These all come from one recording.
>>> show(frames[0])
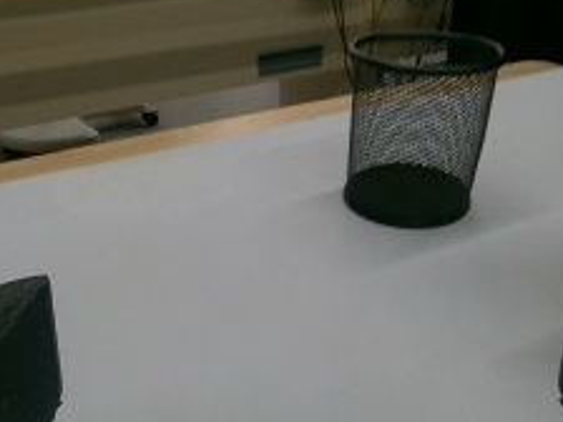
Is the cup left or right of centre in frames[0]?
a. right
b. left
a. right
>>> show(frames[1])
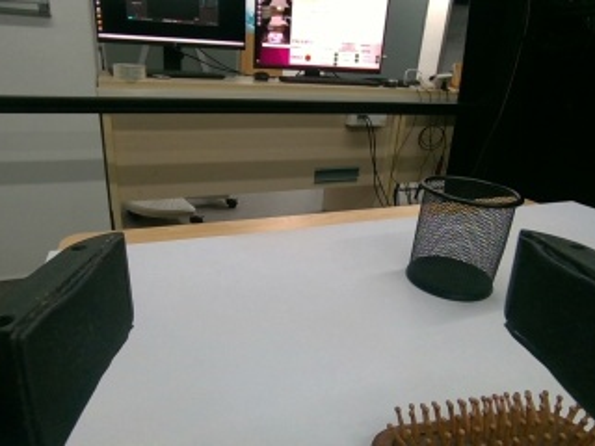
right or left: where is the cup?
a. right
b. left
a. right
